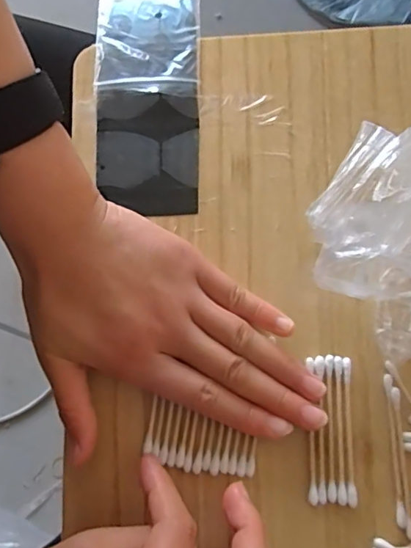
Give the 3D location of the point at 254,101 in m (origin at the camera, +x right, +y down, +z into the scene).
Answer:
(0.030, -0.106, 0.311)

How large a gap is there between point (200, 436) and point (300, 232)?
0.12 metres

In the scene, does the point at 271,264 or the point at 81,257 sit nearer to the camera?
the point at 81,257

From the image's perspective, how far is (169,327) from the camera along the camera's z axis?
0.25 metres

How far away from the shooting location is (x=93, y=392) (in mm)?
259

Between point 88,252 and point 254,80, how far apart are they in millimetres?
155

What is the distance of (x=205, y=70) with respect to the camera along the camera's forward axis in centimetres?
31.6

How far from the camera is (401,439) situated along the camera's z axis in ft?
0.84

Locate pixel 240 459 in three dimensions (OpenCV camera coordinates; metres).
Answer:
(0.018, 0.094, 0.254)

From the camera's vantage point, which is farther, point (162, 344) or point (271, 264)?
point (271, 264)

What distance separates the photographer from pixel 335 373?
26.6 cm

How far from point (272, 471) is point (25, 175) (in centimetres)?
18.9

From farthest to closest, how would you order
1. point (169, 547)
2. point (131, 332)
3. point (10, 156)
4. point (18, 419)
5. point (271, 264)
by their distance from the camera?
point (18, 419) > point (271, 264) > point (131, 332) > point (10, 156) > point (169, 547)

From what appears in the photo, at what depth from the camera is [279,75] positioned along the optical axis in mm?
315

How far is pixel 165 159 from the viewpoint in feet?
0.99

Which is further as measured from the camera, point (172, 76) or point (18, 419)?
point (18, 419)

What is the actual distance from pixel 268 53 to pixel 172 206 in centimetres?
11.9

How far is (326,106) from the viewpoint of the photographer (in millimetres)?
310

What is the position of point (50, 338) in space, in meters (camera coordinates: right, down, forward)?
(-0.078, 0.032, 0.248)

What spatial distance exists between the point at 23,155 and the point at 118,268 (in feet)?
0.23

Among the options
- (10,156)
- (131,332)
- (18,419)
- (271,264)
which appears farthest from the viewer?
(18,419)

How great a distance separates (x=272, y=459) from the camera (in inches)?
10.08

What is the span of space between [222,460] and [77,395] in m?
0.08
